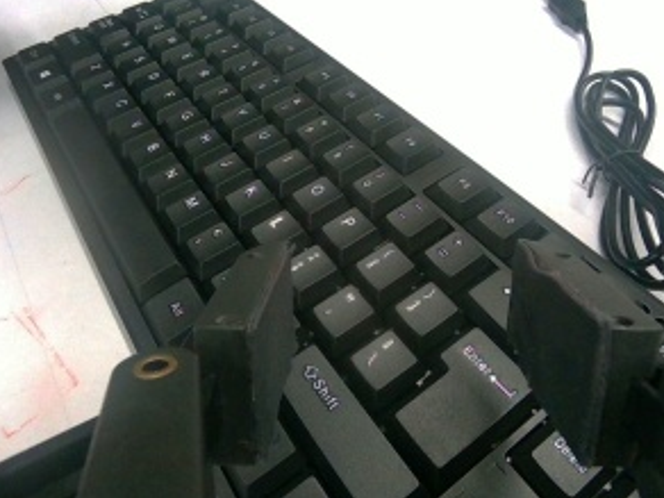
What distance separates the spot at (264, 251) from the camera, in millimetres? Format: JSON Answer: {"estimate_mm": 95}
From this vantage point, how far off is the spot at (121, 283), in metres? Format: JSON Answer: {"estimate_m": 0.164}
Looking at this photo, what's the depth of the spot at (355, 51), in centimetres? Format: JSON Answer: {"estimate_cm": 26.3}
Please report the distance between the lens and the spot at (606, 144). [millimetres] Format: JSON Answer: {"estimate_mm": 192}
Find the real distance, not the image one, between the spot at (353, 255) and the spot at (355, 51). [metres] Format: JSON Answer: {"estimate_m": 0.153}
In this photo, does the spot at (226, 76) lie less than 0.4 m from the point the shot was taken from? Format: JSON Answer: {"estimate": true}
